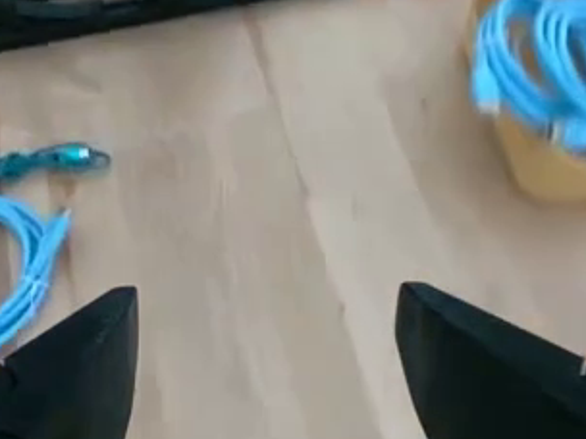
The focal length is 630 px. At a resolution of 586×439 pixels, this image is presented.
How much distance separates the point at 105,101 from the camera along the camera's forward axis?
1.724ft

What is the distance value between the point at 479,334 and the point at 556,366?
0.037 ft

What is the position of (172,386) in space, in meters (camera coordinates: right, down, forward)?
(-0.084, 0.116, 0.430)

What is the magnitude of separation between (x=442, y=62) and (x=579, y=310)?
0.237 m

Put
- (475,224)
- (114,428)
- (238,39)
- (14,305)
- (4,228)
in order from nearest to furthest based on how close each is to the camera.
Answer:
(114,428), (14,305), (4,228), (475,224), (238,39)

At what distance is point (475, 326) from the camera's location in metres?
0.091

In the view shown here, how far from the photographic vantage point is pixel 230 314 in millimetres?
456

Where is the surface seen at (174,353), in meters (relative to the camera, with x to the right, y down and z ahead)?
(-0.085, 0.095, 0.440)

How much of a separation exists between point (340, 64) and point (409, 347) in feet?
1.606

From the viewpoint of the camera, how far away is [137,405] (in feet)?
1.383

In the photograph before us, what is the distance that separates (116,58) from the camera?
0.546 metres

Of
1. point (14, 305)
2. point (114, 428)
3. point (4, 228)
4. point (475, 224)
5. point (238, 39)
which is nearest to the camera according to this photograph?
point (114, 428)

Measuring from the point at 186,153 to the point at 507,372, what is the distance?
17.89 inches

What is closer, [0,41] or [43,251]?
[43,251]

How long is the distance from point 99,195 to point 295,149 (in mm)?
165

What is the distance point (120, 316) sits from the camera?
0.088m

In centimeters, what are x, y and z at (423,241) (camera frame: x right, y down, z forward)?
(9.7, 1.7, 49.8)

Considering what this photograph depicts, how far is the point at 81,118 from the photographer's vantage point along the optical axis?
0.515 meters

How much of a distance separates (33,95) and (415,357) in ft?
1.649

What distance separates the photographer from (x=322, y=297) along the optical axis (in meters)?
0.470

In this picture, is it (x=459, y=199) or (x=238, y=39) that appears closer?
(x=459, y=199)

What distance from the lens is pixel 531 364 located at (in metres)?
0.079

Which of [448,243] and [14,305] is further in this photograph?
[448,243]
